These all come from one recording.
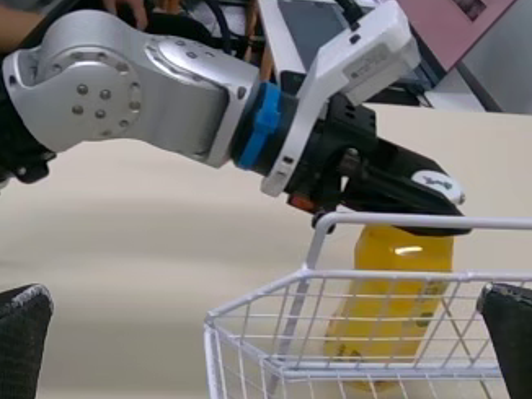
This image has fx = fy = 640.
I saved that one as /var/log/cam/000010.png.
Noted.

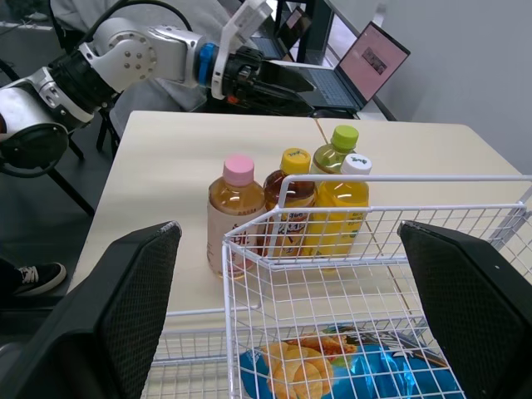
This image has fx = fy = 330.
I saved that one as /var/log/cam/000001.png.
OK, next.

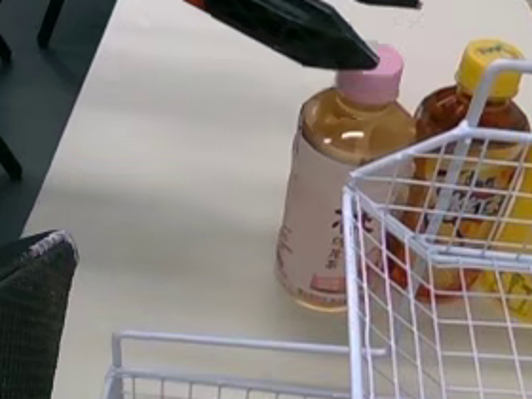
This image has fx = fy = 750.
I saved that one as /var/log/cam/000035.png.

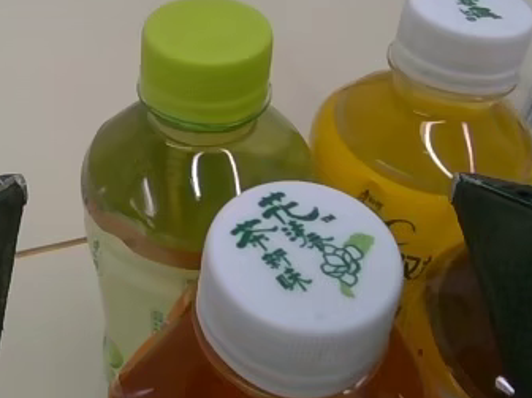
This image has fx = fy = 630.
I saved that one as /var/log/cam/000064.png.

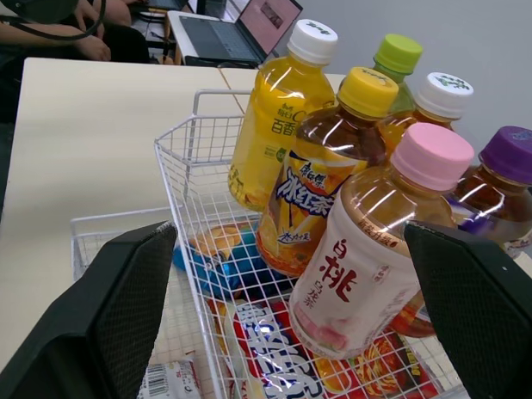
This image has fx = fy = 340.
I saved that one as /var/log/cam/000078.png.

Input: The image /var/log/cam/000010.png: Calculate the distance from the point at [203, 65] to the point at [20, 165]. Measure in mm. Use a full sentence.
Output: Measured in 3D, the distance from the point at [203, 65] to the point at [20, 165] is 117mm.
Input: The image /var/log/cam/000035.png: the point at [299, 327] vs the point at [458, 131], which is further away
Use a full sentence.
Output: In terms of distance to the camera, between the point at [299, 327] and the point at [458, 131] the larger belongs to the point at [299, 327].
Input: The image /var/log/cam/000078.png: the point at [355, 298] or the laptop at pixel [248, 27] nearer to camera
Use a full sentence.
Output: Of the point at [355, 298] and the laptop at pixel [248, 27], the shallower in depth is the point at [355, 298].
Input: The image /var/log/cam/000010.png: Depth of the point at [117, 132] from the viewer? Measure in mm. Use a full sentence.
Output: Seen from the camera, the point at [117, 132] lies at a depth of 351mm.
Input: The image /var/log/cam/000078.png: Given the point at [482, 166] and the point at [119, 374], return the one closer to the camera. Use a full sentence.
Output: From the camera's viewpoint, the closer of the point at [482, 166] and the point at [119, 374] is the point at [119, 374].
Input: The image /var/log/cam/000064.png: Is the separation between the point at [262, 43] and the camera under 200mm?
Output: yes
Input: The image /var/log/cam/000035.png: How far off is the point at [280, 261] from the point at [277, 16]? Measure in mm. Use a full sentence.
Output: The 3D distance between the point at [277, 16] and the point at [280, 261] comes to 163mm.
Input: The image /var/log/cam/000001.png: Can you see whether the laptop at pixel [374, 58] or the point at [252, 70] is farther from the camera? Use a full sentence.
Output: Looking at the laptop at pixel [374, 58] and the point at [252, 70], the one further back is the laptop at pixel [374, 58].
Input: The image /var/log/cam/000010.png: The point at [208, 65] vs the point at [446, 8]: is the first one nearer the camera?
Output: yes
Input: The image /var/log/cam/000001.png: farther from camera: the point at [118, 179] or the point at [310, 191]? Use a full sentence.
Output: Between the point at [118, 179] and the point at [310, 191], the one lying at greater depth is the point at [118, 179].
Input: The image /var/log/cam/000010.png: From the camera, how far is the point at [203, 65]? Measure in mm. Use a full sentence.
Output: From where the picture was taken, the point at [203, 65] is about 349mm away.
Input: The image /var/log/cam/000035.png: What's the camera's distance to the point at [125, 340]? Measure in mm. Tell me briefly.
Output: From the lens, the point at [125, 340] is about 410mm away.
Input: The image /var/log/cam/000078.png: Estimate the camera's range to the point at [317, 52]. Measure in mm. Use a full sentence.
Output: The point at [317, 52] has a depth from the camera of 234mm.
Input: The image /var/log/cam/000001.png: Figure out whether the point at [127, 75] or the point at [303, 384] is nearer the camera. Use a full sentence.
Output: Out of the point at [303, 384] and the point at [127, 75], closest to the camera is the point at [303, 384].
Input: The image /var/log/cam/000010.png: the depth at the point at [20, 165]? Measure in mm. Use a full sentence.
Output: The photo places the point at [20, 165] at a depth of 354mm.
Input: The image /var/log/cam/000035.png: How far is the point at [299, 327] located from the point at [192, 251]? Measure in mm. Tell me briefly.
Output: Straight-line distance, the point at [299, 327] to the point at [192, 251]: 84mm.
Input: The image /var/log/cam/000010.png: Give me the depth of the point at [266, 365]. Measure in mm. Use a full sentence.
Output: The camera sees the point at [266, 365] at a depth of 268mm.
